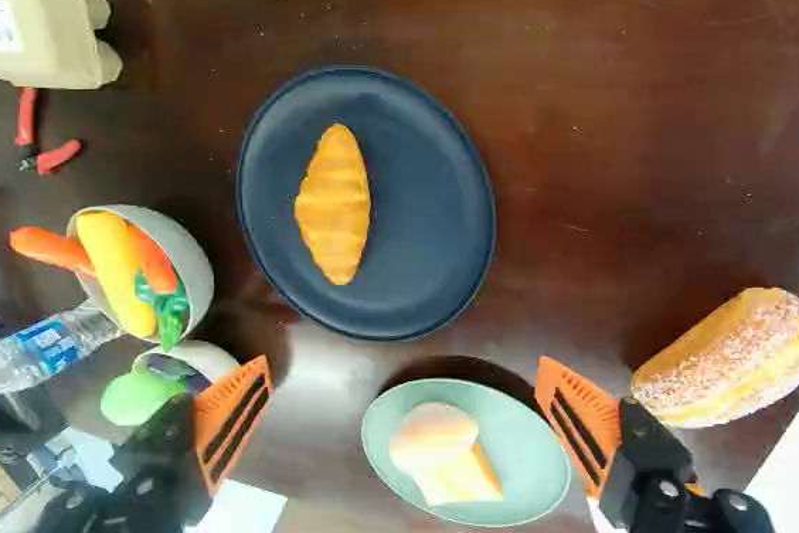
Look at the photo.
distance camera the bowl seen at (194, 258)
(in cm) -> 36.5 centimeters
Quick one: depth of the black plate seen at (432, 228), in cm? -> 30.7 centimeters
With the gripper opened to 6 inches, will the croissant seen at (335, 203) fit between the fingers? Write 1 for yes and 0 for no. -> 1
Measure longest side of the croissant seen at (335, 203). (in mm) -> 137 millimeters
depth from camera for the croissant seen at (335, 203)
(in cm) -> 28.2 centimeters
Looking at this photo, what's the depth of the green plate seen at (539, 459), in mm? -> 389 millimeters
